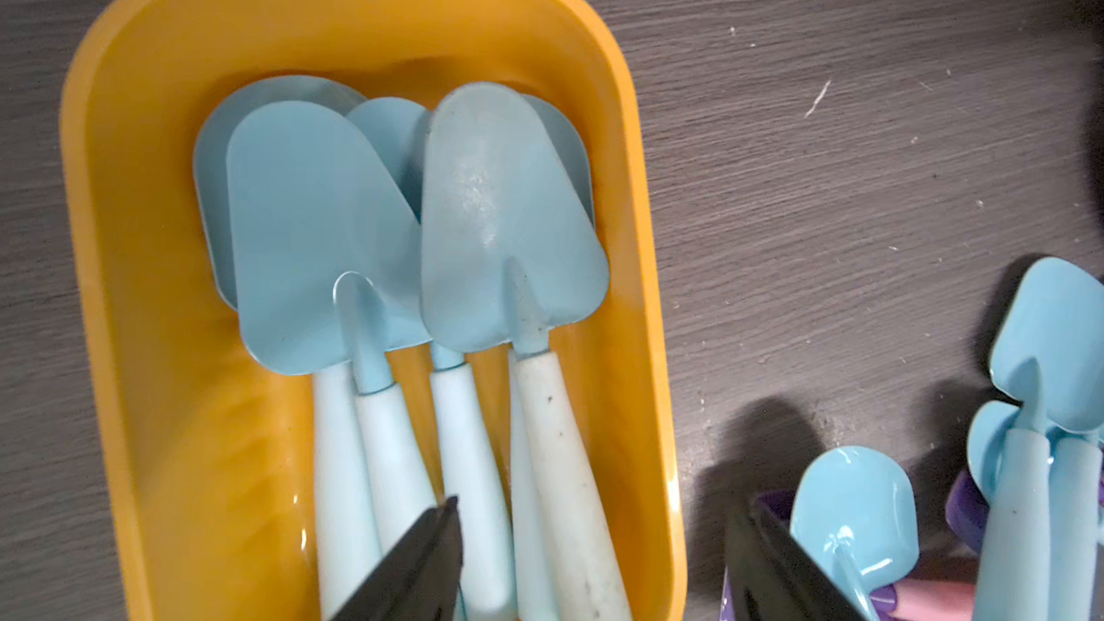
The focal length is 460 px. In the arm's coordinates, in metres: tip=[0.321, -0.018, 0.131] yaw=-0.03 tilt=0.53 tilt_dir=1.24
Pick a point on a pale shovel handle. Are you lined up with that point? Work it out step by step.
Pale shovel handle: pixel (350, 556)
Spot straight below the gripper: (552, 431)
Error right in the image ≈ -0.074 m
Error up in the image ≈ -0.043 m
Image right, in the arm's axes = (cos(yaw), sin(yaw)) = (cos(-0.03), sin(-0.03)) = (1.000, -0.030)
Image up, in the arm's axes = (-sin(yaw), cos(yaw)) = (0.030, 1.000)
Move = error right × image right + error up × image up = -0.074 × (1.000, -0.030) + (-0.043) × (0.030, 1.000) = (-0.075, -0.041) m
Goal = tip + move = (0.321, -0.018) + (-0.075, -0.041) = (0.246, -0.059) m
Length of the move = √((-0.075)² + (-0.041)²) = 0.085 m
Lined up (within 0.02 m)? 0.085 ≥ 0.02, so no
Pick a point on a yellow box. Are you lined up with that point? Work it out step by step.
Yellow box: pixel (394, 22)
Spot straight below the gripper: (552, 431)
Error right in the image ≈ -0.054 m
Error up in the image ≈ 0.132 m
Image right, in the arm's axes = (cos(yaw), sin(yaw)) = (cos(-0.03), sin(-0.03)) = (1.000, -0.030)
Image up, in the arm's axes = (-sin(yaw), cos(yaw)) = (0.030, 1.000)
Move = error right × image right + error up × image up = -0.054 × (1.000, -0.030) + 0.132 × (0.030, 1.000) = (-0.050, 0.134) m
Goal = tip + move = (0.321, -0.018) + (-0.050, 0.134) = (0.271, 0.116) m
Length of the move = √((-0.050)² + 0.134²) = 0.143 m
Lined up (within 0.02 m)? 0.143 ≥ 0.02, so no
